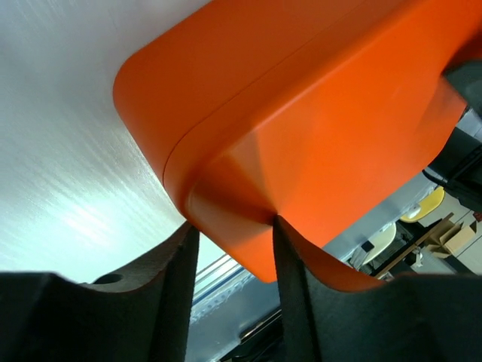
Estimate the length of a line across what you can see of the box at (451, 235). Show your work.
Actual size ≈ 22.0 cm
Edge pixels: (443, 225), (460, 247)
Apparent size = √((460 - 443)² + (247 - 225)²) = 28 px
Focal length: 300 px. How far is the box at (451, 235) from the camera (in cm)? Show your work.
Distance = focal length × actual size / apparent size = 300 × 22.0 / 28 = 235.7 cm
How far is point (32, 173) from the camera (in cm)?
12.7
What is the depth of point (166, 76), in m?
0.105
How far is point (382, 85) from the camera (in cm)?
11.5
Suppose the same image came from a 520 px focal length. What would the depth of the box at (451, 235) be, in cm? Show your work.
Distance = focal length × actual size / apparent size = 520 × 22.0 / 28 = 408.6 cm
